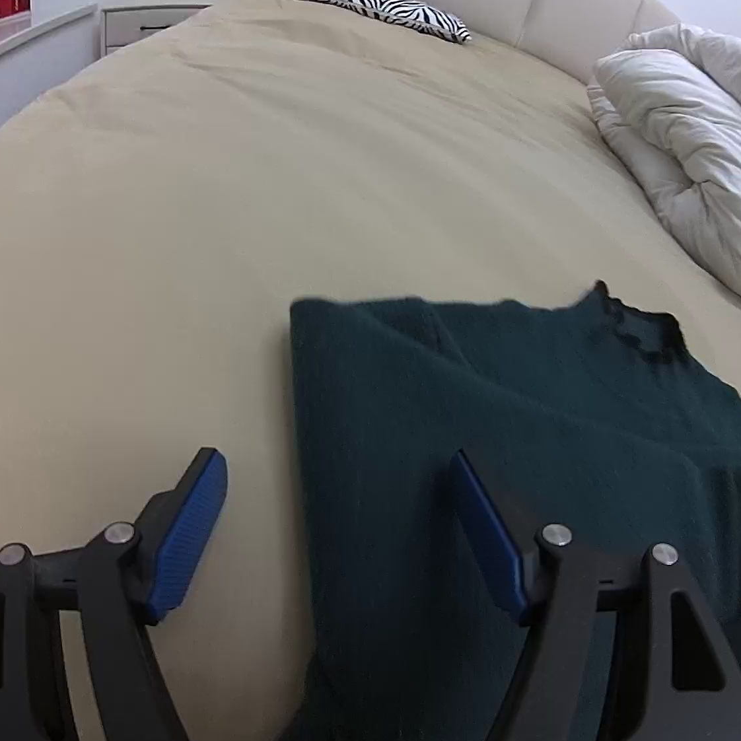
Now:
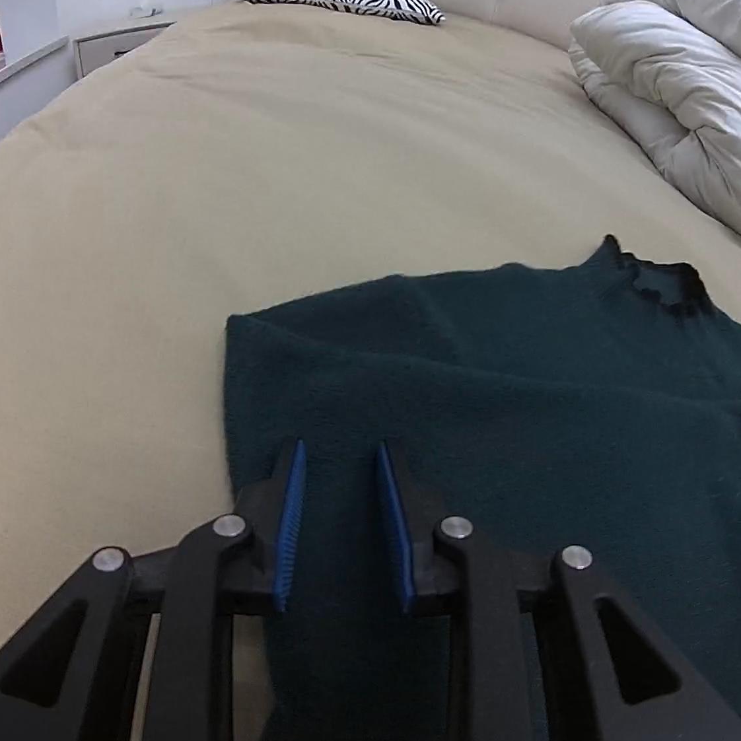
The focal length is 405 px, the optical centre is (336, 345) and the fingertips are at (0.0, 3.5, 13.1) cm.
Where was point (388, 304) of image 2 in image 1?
[408, 322]
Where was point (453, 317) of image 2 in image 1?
[461, 342]
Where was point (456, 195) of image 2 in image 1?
[463, 225]
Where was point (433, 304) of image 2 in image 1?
[446, 327]
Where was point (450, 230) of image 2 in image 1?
[454, 260]
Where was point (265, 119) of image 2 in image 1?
[290, 126]
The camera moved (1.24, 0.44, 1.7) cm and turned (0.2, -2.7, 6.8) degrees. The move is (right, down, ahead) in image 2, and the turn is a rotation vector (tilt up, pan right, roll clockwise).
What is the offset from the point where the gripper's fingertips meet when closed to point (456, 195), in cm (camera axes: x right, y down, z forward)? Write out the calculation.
Match in image 1: (463, 225)
Lens distortion: too large to triangulate
Depth by eye ≈ 22.4 cm
Right of the camera ≈ 7.2 cm
Down from the camera ≈ -9.1 cm
Offset = (right, down, depth) - fingertips = (7.2, -9.1, 22.4) - (0.0, 3.5, 13.1) = (7.2, -12.6, 9.3) cm
Is that point where the fingertips would close? no
